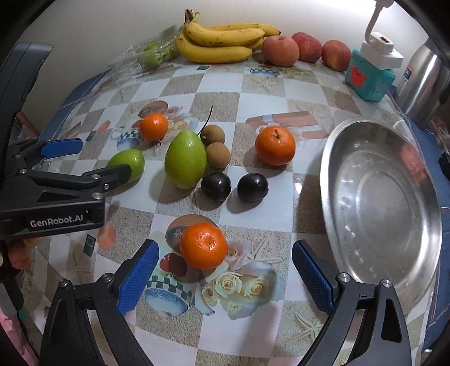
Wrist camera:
### how wide would u say the small orange seen at x=204, y=245 is
In inches, please.
Around 1.4 inches across.

### what's the real distance the steel bowl seen at x=364, y=150 to the small orange seen at x=204, y=245
In inches, please.
Around 8.8 inches, point to point.

### Can you tell me whether the steel bowl or the small orange seen at x=204, y=245 is closer to the camera?
The small orange is nearer the lens.

